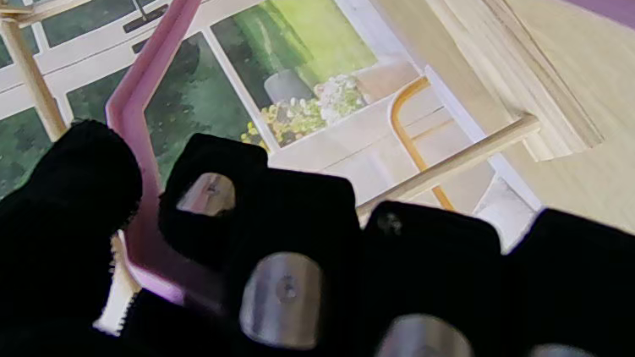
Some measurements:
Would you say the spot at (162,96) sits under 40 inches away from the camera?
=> yes
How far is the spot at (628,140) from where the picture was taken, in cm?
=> Estimated at 34 centimetres.
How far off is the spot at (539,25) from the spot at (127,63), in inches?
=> Looks like 20 inches.
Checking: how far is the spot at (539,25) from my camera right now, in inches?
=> 14 inches, roughly.
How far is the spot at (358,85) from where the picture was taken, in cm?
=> Close to 63 centimetres.
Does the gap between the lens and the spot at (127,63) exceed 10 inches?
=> yes
